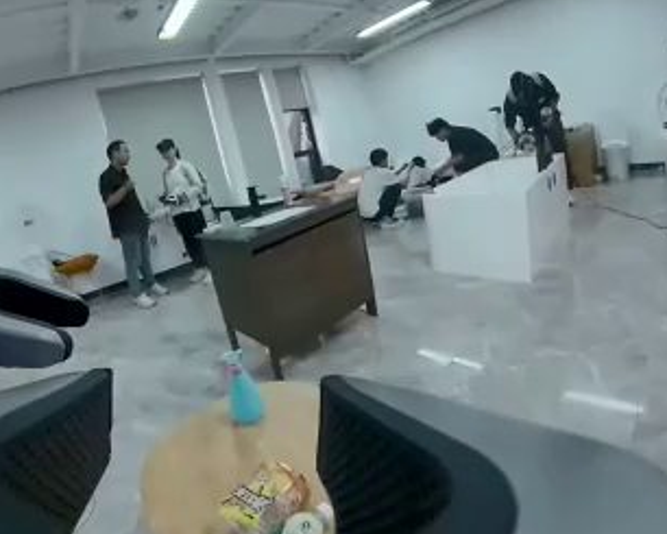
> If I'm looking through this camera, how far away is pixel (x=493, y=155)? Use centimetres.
377.3
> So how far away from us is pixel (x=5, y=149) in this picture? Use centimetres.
214.6
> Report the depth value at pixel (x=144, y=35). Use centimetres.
263.3
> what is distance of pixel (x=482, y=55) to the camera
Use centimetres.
426.2
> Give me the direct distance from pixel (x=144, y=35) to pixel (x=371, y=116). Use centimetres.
407.3
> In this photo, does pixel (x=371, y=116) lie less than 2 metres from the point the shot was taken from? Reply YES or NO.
NO
